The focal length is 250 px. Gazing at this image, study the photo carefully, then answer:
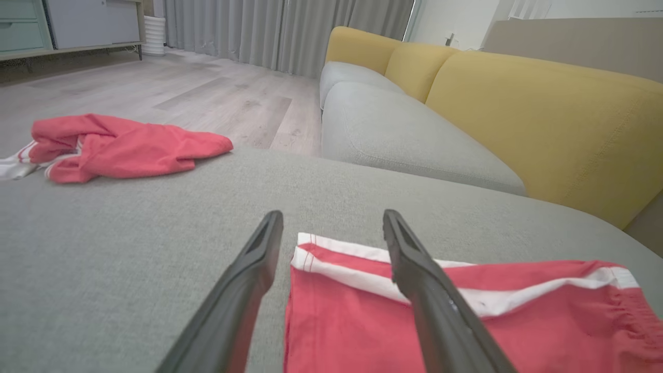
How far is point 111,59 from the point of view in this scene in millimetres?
2158

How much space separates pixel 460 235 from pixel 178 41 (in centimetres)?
423.0

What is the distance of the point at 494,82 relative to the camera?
1.00m

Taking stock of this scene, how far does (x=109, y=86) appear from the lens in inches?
62.62

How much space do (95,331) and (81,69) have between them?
8.395 feet

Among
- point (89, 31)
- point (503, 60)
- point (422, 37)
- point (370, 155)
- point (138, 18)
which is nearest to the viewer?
point (370, 155)

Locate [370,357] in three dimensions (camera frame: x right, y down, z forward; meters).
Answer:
(0.026, 0.107, 0.167)

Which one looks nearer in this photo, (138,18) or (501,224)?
(501,224)

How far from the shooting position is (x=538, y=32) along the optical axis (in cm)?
119.7

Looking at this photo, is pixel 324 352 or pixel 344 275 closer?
pixel 324 352

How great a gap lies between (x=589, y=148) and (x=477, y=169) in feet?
0.90

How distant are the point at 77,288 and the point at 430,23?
3213mm

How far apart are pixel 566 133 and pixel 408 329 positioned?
821mm

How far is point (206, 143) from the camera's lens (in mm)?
367

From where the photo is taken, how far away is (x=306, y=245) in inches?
9.55

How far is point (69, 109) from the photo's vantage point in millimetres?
1223

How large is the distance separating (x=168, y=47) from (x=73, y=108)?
2610 mm

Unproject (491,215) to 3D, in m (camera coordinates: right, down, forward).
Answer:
(0.248, 0.028, 0.387)

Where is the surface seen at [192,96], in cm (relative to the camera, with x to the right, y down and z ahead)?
(-98.7, -71.9, 177.3)

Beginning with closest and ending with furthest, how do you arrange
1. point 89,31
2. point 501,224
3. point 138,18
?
point 501,224
point 89,31
point 138,18

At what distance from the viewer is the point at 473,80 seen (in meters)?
1.14

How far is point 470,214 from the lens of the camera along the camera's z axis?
14.85 inches

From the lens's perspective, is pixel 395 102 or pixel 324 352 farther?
pixel 395 102
